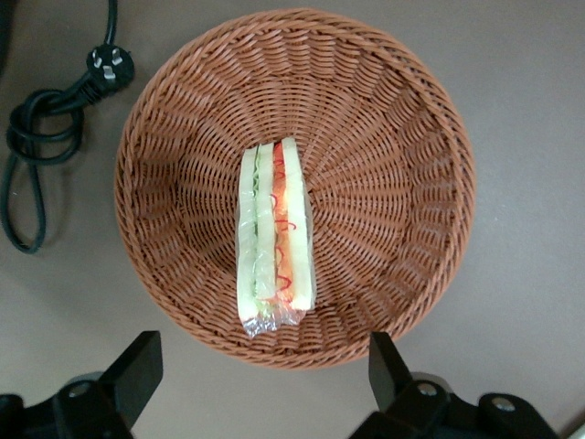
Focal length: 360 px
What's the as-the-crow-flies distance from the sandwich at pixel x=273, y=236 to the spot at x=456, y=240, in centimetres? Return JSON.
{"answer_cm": 14.5}
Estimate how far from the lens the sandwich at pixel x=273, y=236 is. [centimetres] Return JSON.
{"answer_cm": 25.1}
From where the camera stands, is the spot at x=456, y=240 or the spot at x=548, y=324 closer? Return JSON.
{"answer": "spot at x=456, y=240"}
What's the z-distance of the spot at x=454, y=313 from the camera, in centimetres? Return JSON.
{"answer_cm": 35.5}
